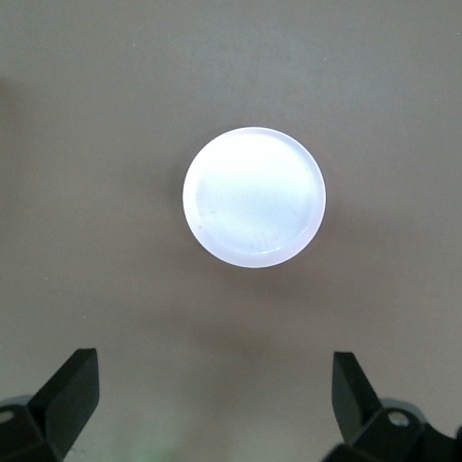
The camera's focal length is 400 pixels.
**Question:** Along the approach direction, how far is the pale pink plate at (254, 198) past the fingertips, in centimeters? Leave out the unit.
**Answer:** 37.8

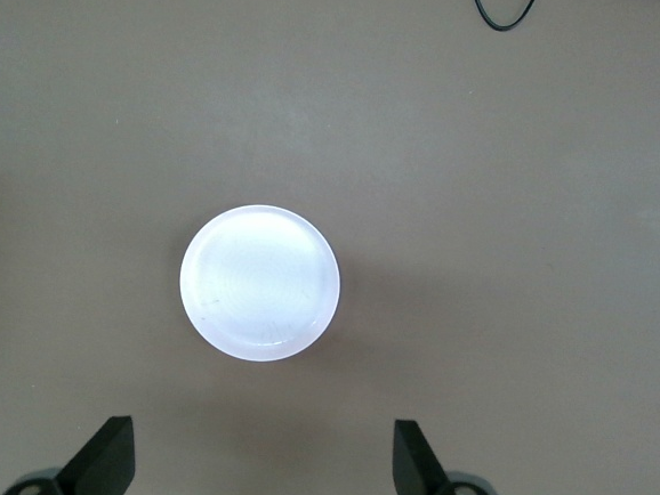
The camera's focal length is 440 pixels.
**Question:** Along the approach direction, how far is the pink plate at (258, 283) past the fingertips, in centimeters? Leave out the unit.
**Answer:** 36.8

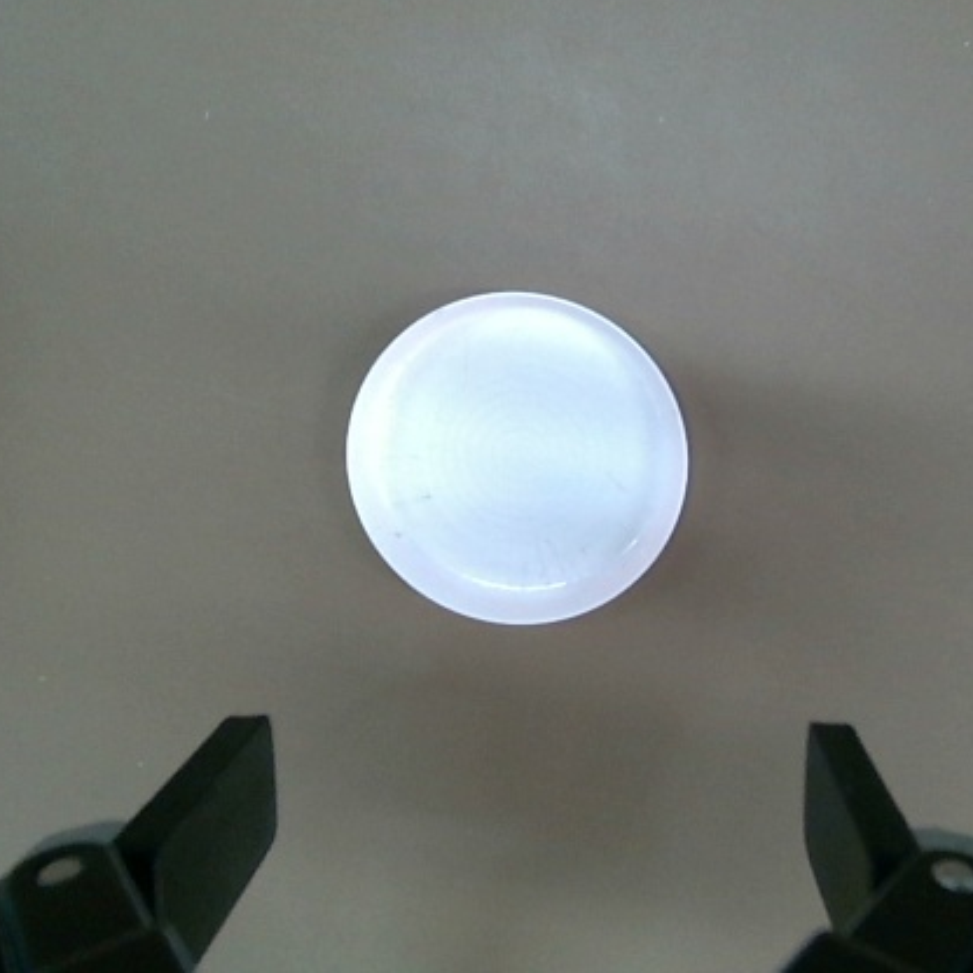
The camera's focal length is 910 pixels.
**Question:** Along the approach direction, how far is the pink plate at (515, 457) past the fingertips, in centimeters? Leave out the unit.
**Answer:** 34.5

